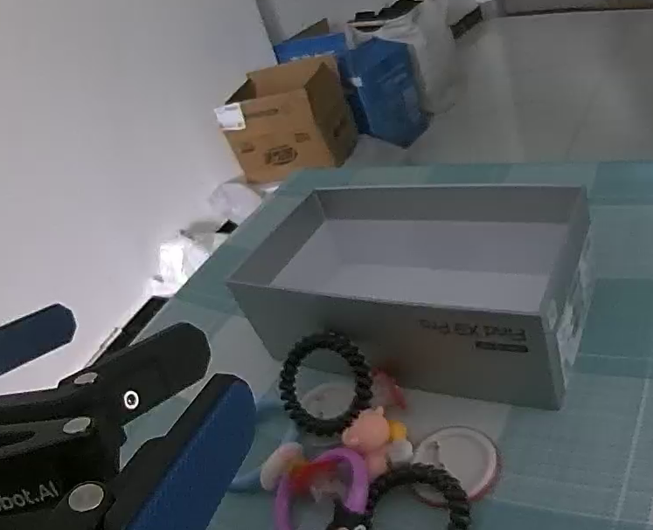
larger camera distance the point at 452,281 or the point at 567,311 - The point at 452,281.
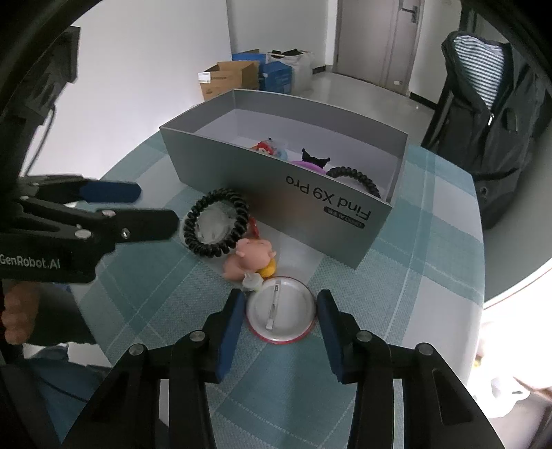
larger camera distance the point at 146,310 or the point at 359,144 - The point at 359,144.
